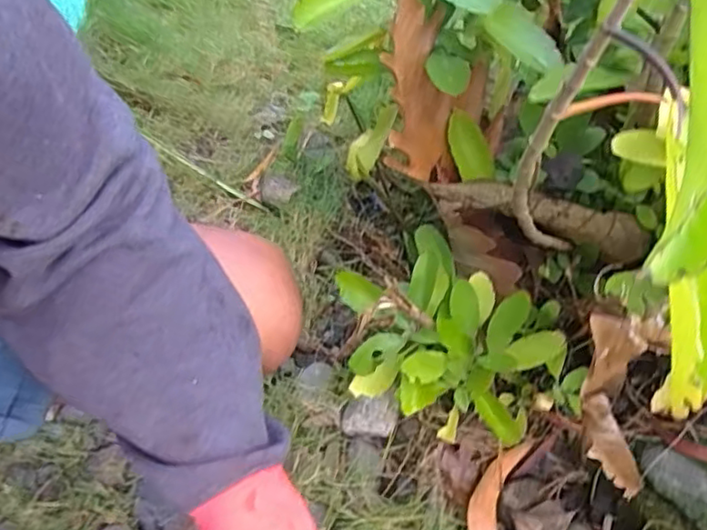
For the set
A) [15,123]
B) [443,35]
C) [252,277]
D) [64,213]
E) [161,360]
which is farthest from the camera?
[443,35]

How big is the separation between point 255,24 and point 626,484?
3.402 ft

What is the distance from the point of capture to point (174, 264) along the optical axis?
35.1 centimetres

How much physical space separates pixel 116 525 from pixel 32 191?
34.7cm

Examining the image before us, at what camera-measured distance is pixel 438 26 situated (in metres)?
0.523

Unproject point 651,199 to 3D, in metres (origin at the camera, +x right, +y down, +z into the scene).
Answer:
(0.254, -0.056, 0.516)

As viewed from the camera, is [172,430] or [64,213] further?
[172,430]

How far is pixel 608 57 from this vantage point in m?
0.447

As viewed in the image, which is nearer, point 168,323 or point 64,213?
point 64,213

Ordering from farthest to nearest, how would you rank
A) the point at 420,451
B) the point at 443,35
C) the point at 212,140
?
the point at 212,140 > the point at 420,451 > the point at 443,35

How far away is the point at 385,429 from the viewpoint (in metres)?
0.593

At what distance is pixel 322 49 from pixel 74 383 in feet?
2.842

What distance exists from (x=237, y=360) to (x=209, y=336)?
2.6 cm

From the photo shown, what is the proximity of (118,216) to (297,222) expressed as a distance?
443 millimetres

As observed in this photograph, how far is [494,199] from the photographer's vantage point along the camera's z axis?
522 millimetres

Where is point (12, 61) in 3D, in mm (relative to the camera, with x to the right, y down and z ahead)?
(-133, -80, 258)

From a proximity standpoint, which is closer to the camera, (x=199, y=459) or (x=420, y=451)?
(x=199, y=459)

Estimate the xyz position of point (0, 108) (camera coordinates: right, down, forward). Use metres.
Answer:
(-0.137, -0.061, 0.258)

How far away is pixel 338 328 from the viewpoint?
2.238 ft

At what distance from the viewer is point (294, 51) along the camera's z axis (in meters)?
1.110

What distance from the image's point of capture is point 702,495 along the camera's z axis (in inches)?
18.05

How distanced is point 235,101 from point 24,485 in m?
0.619

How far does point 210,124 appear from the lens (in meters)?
0.910
